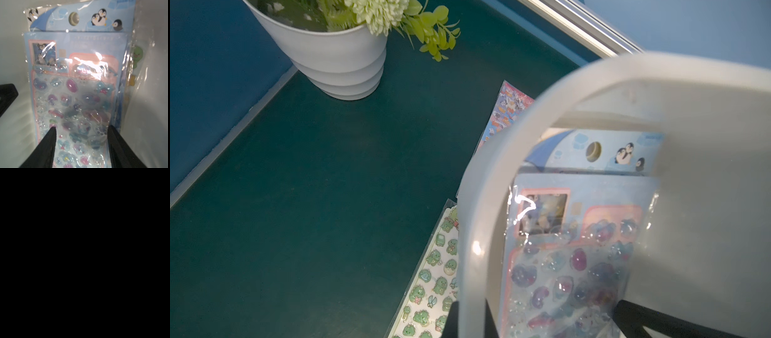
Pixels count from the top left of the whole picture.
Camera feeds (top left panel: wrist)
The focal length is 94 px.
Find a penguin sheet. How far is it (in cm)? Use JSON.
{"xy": [89, 15], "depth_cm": 7.3}
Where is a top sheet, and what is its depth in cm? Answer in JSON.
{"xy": [75, 94], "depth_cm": 10.0}
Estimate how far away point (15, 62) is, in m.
0.099
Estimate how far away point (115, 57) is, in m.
0.077
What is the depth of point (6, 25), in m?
0.083
